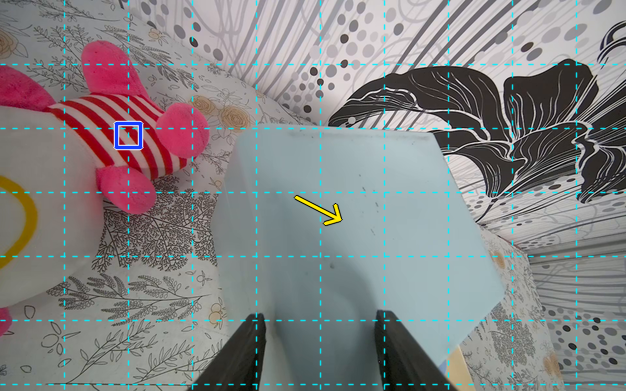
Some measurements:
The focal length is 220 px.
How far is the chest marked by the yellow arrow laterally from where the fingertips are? right 0.4 inches
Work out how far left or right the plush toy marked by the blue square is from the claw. left 5.7 inches
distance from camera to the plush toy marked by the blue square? 6.6 inches
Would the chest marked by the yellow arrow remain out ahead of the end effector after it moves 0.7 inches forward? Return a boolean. true
